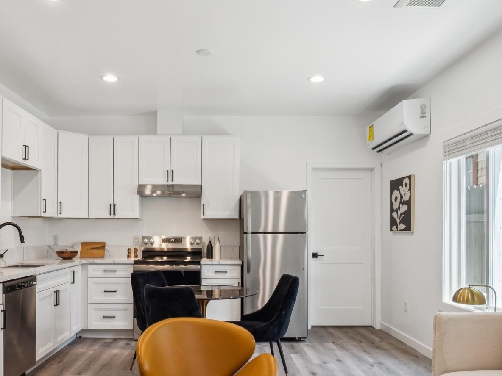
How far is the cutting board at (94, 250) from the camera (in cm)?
566.1
